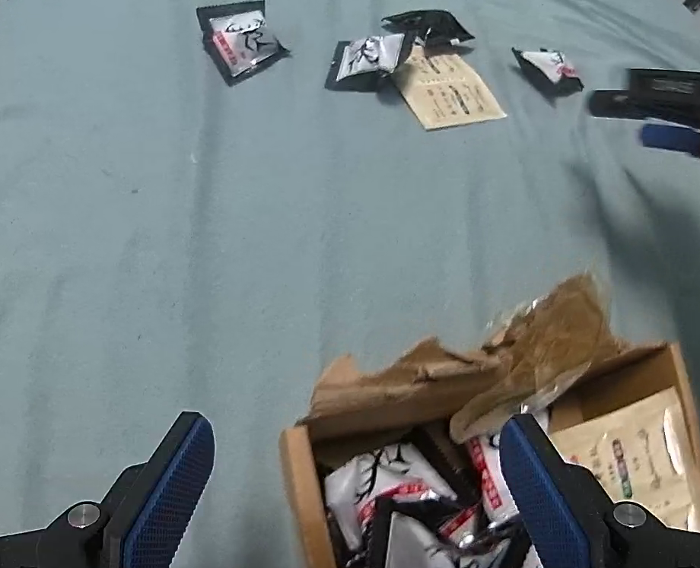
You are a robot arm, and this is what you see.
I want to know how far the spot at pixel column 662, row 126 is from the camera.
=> 0.267 m.
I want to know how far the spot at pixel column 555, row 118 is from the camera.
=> 0.346 m.
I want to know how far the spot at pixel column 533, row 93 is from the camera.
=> 0.356 m.
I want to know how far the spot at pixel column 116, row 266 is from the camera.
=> 0.229 m.
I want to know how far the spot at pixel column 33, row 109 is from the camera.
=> 0.271 m.
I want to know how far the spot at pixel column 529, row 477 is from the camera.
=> 0.093 m.
